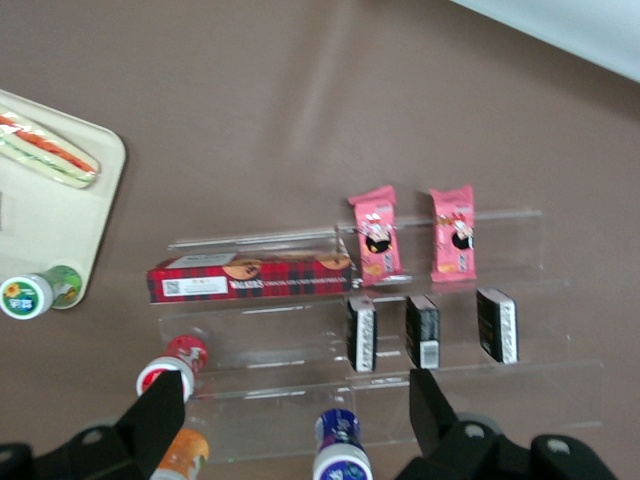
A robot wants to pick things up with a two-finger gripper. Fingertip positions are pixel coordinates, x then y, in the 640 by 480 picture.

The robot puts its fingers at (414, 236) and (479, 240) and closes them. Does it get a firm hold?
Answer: Yes

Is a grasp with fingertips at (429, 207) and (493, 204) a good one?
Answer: No

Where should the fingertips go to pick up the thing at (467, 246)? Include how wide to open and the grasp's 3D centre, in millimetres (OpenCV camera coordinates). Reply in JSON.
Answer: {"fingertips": [[419, 245], [474, 238]], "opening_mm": 77, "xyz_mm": [167, 1, 524]}

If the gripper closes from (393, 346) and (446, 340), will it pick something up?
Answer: Yes

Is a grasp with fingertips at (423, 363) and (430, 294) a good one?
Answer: Yes

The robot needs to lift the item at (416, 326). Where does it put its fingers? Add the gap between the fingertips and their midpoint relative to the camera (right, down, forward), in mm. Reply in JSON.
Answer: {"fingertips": [[398, 329], [443, 328]], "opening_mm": 54, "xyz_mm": [114, 105, 457]}

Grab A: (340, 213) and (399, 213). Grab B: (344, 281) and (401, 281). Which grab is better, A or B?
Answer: A

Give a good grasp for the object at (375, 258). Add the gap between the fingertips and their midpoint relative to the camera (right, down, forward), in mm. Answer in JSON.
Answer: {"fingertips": [[343, 224], [401, 222]], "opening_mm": 78, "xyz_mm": [64, -23, 517]}

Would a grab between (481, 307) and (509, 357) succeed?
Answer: No

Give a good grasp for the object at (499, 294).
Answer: [[470, 324], [521, 320]]

